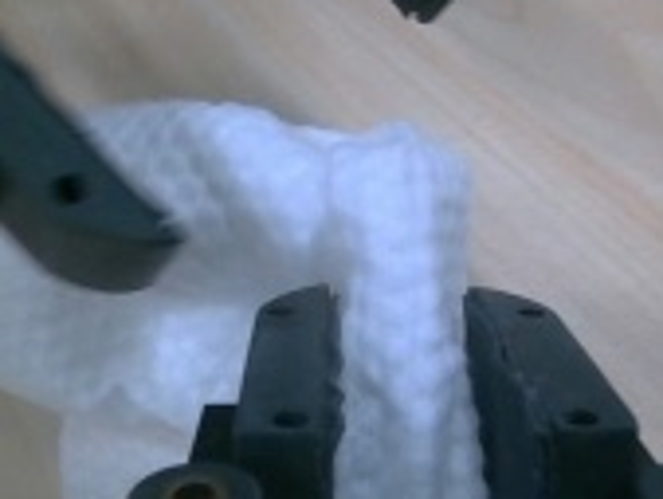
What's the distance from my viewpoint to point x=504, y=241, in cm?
15.7 cm
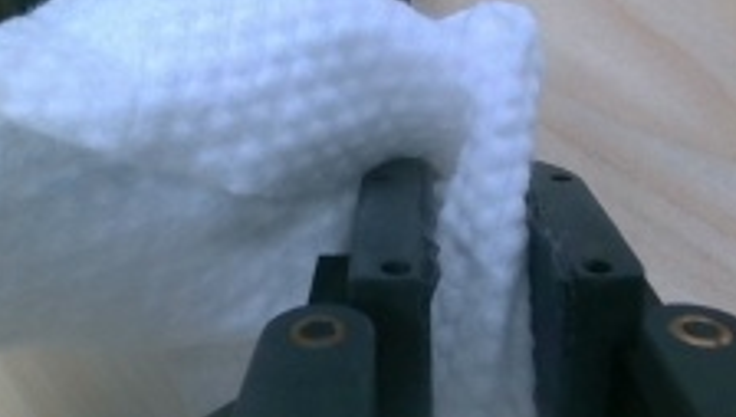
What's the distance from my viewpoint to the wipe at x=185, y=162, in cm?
7.0 cm
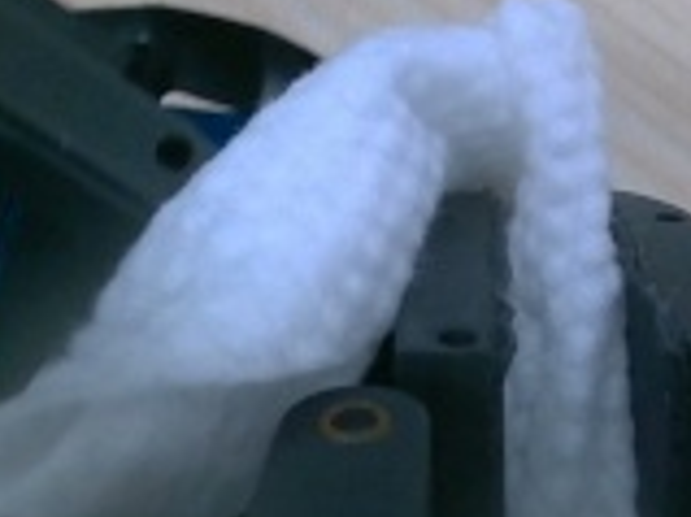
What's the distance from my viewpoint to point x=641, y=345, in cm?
7.2 cm
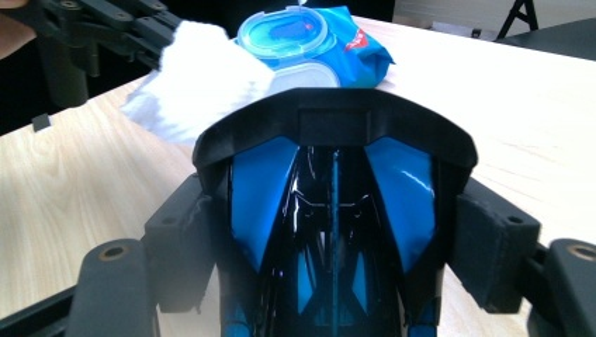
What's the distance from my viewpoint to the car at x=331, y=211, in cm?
7.8 cm
